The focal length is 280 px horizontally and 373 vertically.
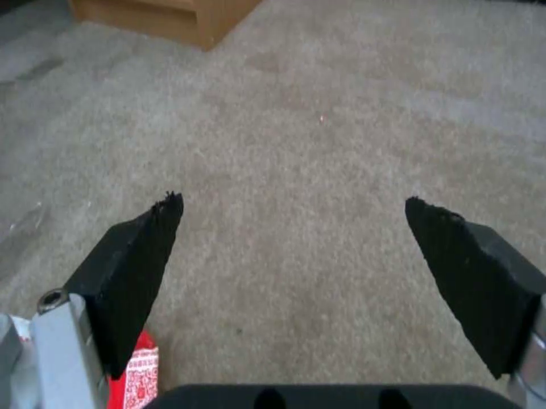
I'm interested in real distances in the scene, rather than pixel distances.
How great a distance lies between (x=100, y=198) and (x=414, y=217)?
14.33 inches

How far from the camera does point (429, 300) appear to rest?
0.253 metres

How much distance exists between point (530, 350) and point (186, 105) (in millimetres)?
462

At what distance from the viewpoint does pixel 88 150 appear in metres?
0.404

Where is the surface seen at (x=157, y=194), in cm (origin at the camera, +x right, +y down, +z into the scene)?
(-14.6, -1.1, 34.8)

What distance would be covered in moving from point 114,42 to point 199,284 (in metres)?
0.532

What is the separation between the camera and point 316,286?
0.887 ft

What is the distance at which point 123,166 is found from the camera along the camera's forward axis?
38.2 cm

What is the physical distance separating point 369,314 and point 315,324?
0.162ft

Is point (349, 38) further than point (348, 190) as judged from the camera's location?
Yes

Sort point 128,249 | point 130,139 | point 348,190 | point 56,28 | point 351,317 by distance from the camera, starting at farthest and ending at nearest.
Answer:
point 56,28, point 130,139, point 348,190, point 351,317, point 128,249

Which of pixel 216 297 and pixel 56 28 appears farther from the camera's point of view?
pixel 56 28

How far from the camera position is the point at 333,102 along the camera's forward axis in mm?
436

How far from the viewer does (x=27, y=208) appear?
347mm

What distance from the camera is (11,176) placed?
0.382m

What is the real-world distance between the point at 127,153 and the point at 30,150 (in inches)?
6.05

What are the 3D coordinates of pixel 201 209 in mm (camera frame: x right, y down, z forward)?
(-87, 3, 332)

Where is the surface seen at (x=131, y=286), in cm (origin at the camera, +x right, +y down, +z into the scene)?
(-4.3, 1.8, 8.4)

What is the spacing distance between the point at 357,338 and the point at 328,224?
0.100m

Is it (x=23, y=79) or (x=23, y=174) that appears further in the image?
(x=23, y=79)

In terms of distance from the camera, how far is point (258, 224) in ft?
1.035

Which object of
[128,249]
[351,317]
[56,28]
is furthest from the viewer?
[56,28]

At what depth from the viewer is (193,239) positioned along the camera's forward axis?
309 mm
